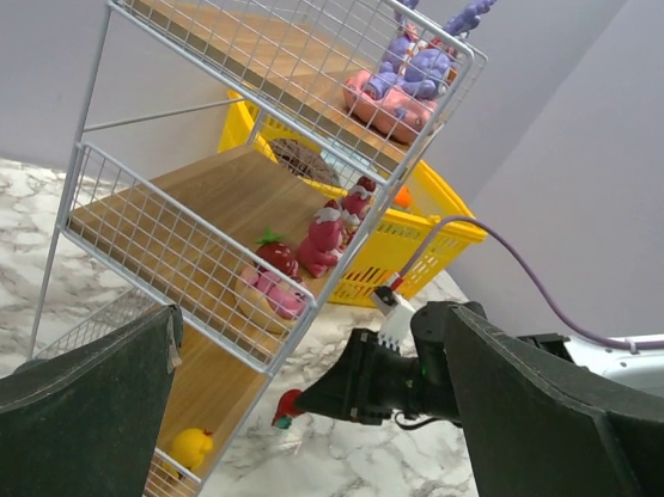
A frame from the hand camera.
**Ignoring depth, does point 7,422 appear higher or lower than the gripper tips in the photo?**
Lower.

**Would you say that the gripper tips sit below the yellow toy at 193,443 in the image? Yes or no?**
No.

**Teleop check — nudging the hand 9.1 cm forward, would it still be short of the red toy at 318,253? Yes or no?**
Yes.

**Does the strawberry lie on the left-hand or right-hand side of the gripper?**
Left.

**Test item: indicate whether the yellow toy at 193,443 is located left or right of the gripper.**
Left.

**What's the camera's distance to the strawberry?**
35.3 cm.

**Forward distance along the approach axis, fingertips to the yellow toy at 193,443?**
7.3 cm.

